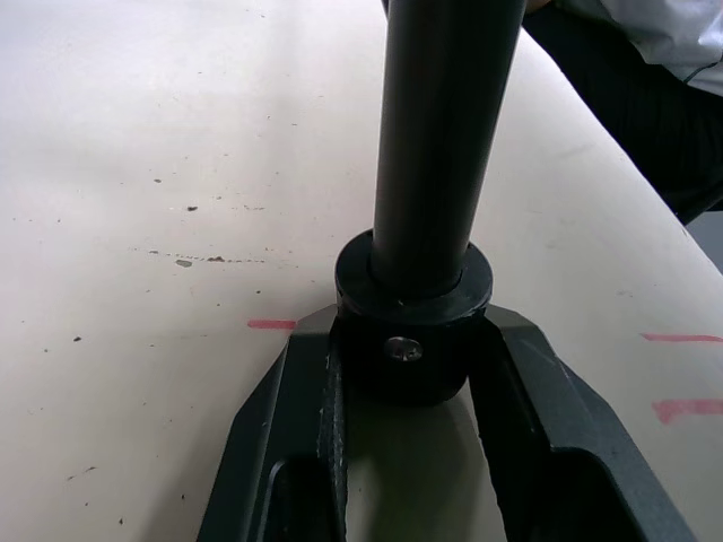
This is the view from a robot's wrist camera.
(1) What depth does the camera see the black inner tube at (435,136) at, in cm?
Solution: 5.9 cm or so.
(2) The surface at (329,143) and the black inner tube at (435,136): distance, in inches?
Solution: ~5.0 in
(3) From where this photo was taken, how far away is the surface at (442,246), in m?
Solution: It's 0.070 m away.
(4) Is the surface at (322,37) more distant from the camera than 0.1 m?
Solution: Yep.
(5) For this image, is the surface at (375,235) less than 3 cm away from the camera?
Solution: Nope.
